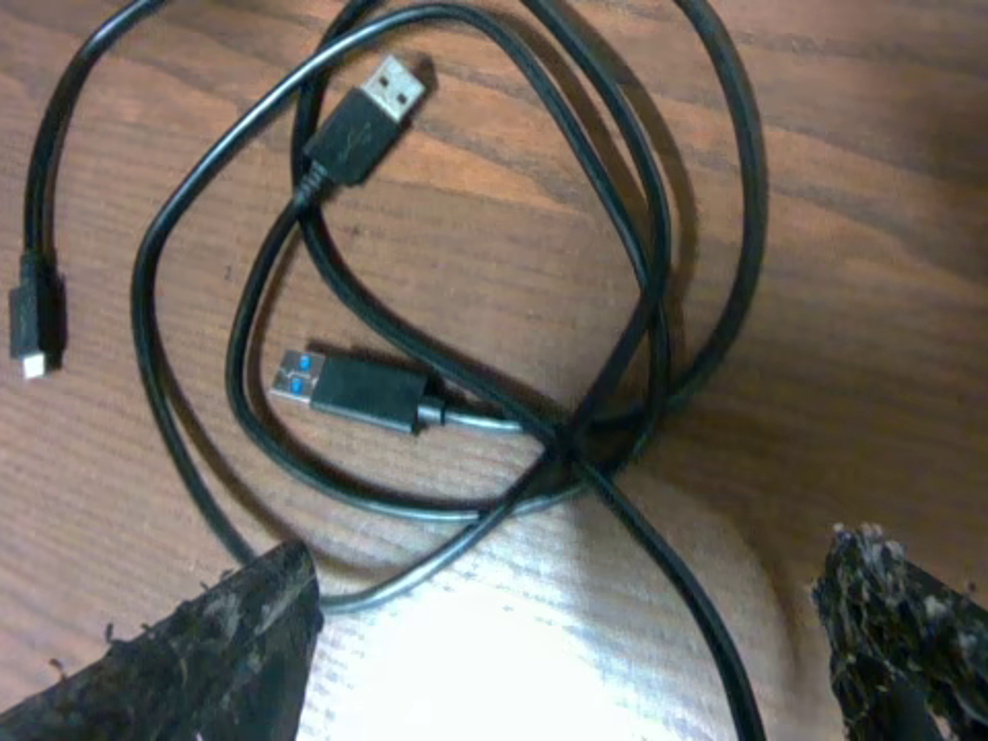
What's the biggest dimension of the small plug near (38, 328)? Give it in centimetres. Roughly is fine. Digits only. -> 4
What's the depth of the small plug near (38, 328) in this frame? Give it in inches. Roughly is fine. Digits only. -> 7
